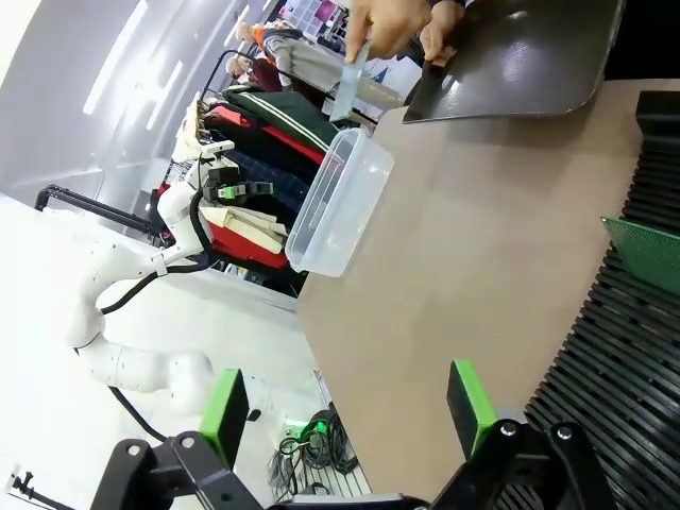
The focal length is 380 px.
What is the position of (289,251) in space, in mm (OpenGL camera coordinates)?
(-122, 31, -911)

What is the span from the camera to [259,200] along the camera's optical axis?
1946mm

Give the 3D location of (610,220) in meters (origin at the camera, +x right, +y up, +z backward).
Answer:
(0.178, 0.029, -0.209)

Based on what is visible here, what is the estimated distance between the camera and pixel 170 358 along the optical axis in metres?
0.88

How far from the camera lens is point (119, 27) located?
2336 mm

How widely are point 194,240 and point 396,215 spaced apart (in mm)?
498

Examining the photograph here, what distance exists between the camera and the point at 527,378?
1.040 ft

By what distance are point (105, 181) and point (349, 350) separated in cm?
428.3

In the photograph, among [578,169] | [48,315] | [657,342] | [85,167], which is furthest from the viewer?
[85,167]

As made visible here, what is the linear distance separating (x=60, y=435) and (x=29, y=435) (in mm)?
290

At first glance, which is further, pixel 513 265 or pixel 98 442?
pixel 98 442

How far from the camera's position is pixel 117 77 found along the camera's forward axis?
2862mm

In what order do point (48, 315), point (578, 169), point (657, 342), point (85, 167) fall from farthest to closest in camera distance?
point (85, 167) > point (48, 315) > point (578, 169) > point (657, 342)

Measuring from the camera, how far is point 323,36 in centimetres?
637.1

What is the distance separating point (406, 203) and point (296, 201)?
1.31 m

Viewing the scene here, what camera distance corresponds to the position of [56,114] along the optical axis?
2078mm

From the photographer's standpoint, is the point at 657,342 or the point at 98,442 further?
the point at 98,442

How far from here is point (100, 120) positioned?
2959 mm

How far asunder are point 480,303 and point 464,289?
0.04 metres

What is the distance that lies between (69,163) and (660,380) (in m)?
3.70

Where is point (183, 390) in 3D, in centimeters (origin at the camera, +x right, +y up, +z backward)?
(-36.8, -29.5, -81.4)

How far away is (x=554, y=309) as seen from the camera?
32.0cm

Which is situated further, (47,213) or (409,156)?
(47,213)
